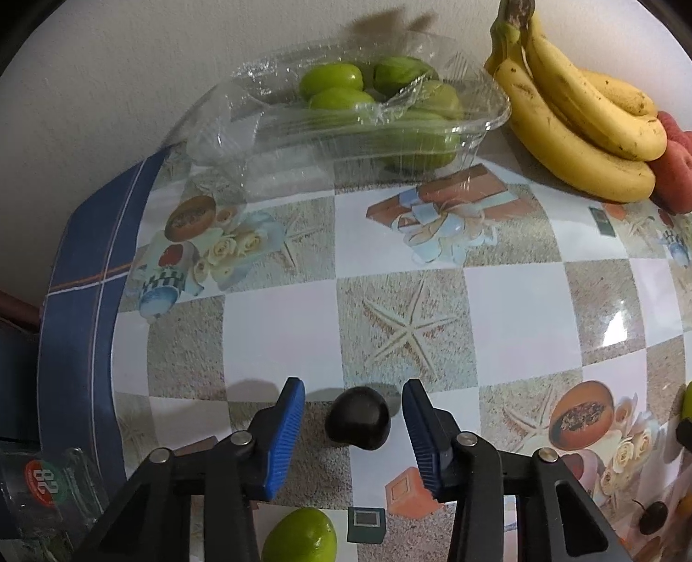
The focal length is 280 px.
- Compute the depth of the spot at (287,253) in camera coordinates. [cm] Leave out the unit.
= 16.3
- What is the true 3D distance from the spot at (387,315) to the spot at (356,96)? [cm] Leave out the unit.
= 14.7
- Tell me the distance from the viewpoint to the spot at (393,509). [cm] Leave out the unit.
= 10.7
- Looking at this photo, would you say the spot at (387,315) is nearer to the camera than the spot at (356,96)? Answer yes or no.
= yes
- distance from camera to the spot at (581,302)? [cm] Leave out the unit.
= 12.2
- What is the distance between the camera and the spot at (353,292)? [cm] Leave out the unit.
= 14.6
